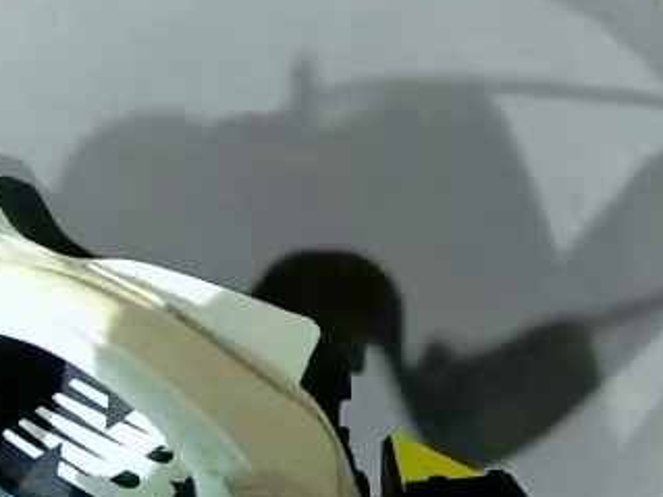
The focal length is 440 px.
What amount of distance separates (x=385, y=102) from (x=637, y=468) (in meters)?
0.28

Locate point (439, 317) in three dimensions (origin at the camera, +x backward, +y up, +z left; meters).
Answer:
(-0.198, -0.032, -0.050)

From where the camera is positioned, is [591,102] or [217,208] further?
[591,102]

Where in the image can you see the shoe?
(34, 319)

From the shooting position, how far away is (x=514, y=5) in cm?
20.7

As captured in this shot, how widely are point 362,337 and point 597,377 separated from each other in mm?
141

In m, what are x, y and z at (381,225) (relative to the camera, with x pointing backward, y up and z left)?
(-0.196, 0.010, -0.022)

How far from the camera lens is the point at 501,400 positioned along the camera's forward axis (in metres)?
0.20

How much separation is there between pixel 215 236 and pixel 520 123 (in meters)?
0.16

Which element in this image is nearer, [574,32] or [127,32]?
[127,32]

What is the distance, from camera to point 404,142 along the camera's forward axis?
0.649 ft

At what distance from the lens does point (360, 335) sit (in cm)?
19.3

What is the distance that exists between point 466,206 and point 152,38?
17.3 centimetres

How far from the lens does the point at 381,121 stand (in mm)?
197

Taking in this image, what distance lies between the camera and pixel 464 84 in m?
0.20

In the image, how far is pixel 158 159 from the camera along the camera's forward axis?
185mm

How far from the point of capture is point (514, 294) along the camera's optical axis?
0.20m
